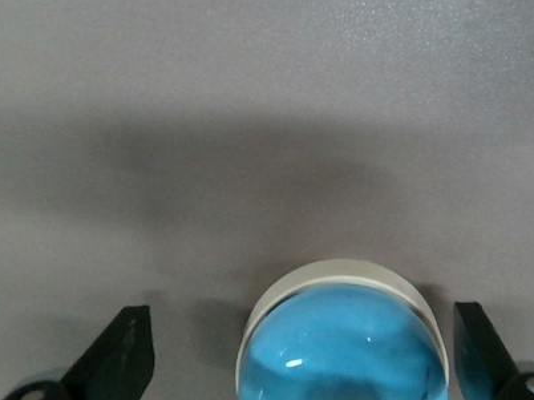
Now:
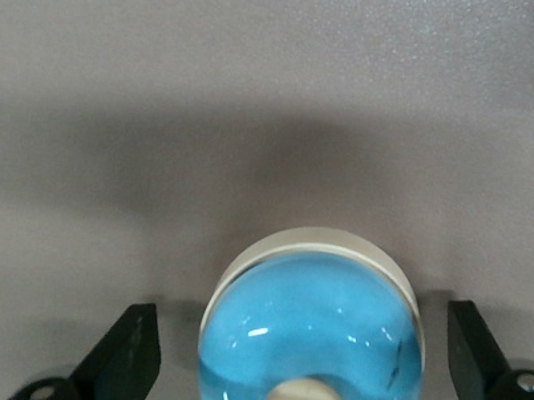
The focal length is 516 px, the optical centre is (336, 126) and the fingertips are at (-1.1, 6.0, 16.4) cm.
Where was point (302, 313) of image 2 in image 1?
[335, 343]
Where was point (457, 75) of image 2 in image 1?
[471, 115]
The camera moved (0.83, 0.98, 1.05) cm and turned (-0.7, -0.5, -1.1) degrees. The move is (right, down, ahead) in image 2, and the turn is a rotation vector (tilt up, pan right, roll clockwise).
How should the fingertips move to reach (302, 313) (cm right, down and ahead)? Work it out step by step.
In image 1: (335, 343)
Lens distortion: small
Without the rotation = (335, 343) rotated by (0.7, 0.5, 1.1) degrees = (335, 336)
Shift in x = 335 − 302 = 33 px
Pixels from centre = 335 − 336 = -1 px
Depth = (focal length × move right − pixels from centre × move ahead) / shift = (516 × 0.83 − (-1) × 1.05) / 33 = (428.28 − (-1.05)) / 33 = 429.33 / 33 = 13.0 cm
Right of the camera = (x − centre x) × depth / focal length = (302 − 336) × 13.0 / 516 = -0.9 cm
Down from the camera = (y − centre y) × depth / focal length = (313 − 126) × 13.0 / 516 = 4.7 cm
From the fingertips = (right, down, depth) − fingertips = (-0.9, 4.7, 13.0) − (-1.1, 6.0, 16.4) = (0.2, -1.3, -3.4) cm
Between the fingers? maybe
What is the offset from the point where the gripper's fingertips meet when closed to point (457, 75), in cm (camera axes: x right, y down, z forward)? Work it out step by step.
In image 1: (471, 115)
Lens distortion: small
Without the rotation = (471, 115) rotated by (0.7, 0.5, 1.1) degrees = (476, 111)
Shift in y = 111 − 75 = 36 px
Pixels from centre = 111 − 126 = -15 px
Depth = (focal length × move down − pixels from centre × move ahead) / shift = (516 × 0.98 − (-15) × 1.05) / 36 = (505.68 − (-15.75)) / 36 = 521.43 / 36 = 14.5 cm
Right of the camera = (x − centre x) × depth / focal length = (457 − 336) × 14.5 / 516 = 3.4 cm
Down from the camera = (y − centre y) × depth / focal length = (75 − 126) × 14.5 / 516 = -1.4 cm
From the fingertips = (right, down, depth) − fingertips = (3.4, -1.4, 14.5) − (-1.1, 6.0, 16.4) = (4.5, -7.4, -1.9) cm
Between the fingers? no
